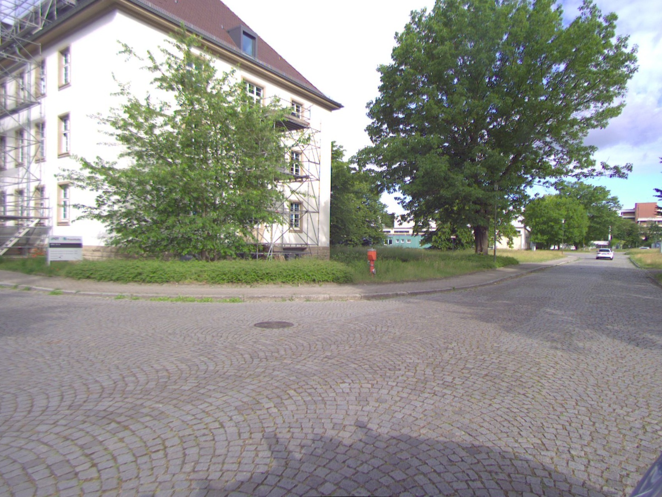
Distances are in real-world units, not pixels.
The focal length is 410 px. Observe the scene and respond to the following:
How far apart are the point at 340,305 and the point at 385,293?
269 cm

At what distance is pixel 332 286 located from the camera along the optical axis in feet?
44.4

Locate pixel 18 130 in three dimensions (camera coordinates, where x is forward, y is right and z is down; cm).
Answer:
(2580, -1888, -687)

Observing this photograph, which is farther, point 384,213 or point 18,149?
point 384,213

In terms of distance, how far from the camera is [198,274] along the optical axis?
541 inches

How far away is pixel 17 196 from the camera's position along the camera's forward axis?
26382mm

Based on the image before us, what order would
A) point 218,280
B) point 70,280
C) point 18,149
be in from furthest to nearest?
point 18,149 > point 70,280 > point 218,280

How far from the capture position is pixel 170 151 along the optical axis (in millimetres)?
16490

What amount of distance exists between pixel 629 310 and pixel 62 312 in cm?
1265

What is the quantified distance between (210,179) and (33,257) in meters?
12.0

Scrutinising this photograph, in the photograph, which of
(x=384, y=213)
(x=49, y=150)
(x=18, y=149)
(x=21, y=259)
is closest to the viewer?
(x=21, y=259)

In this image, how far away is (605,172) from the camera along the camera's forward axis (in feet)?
85.2

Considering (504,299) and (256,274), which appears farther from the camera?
(256,274)

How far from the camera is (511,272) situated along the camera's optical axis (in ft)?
73.6

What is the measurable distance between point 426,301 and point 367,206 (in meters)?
51.5

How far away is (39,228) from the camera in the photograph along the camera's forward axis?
24181mm

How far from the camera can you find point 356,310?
31.3 feet

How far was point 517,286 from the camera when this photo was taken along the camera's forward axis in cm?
1468

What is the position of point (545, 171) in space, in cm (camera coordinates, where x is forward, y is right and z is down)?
(2993, 1605, -556)

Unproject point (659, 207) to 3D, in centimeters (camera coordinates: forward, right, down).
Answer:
(2094, 1746, -208)

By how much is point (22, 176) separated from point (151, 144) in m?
14.3

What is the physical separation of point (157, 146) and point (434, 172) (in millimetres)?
13851

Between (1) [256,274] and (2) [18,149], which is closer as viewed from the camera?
(1) [256,274]
